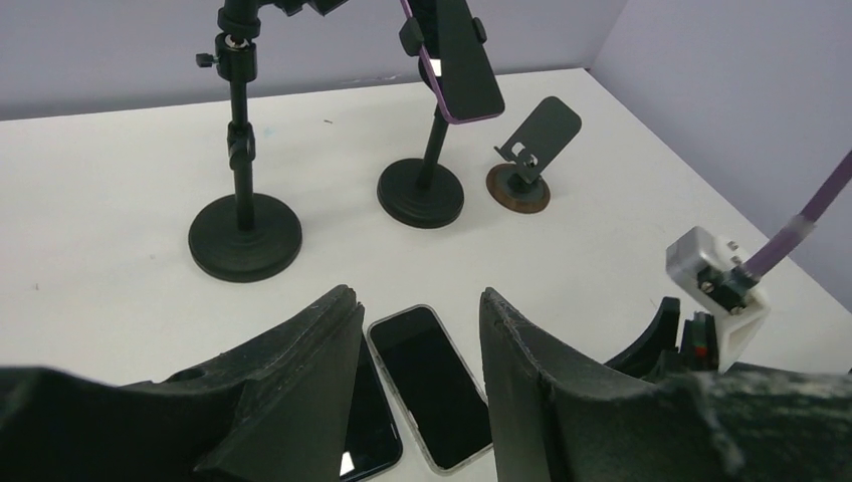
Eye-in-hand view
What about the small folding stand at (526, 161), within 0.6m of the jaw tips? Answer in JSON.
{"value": true}
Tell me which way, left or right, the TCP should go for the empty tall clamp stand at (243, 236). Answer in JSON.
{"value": "left"}
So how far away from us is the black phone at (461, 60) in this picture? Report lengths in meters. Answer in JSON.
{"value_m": 0.394}
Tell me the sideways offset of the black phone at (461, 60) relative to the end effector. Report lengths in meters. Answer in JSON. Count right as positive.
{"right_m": 0.028}
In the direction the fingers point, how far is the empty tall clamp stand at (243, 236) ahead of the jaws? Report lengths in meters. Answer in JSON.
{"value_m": 0.204}
